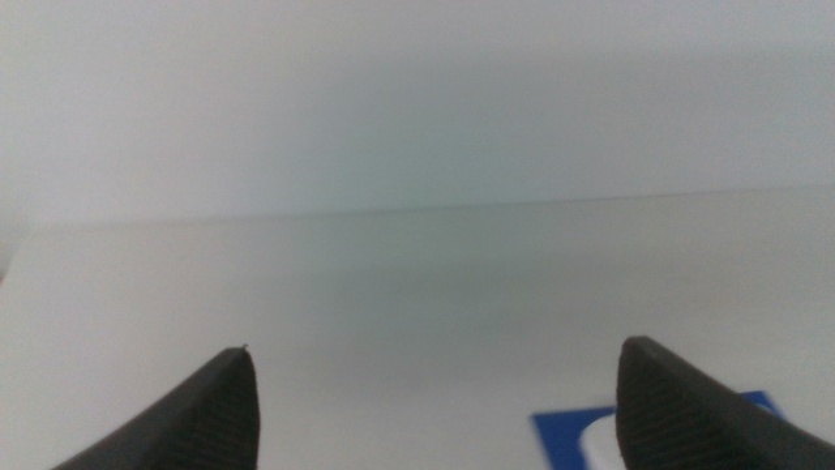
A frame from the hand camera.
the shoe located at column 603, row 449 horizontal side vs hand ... Right
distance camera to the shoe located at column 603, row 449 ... 37.6 cm
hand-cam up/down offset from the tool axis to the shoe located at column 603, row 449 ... Down by 19.5 cm
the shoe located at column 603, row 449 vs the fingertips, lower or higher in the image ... Lower
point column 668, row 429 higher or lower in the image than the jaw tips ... Lower
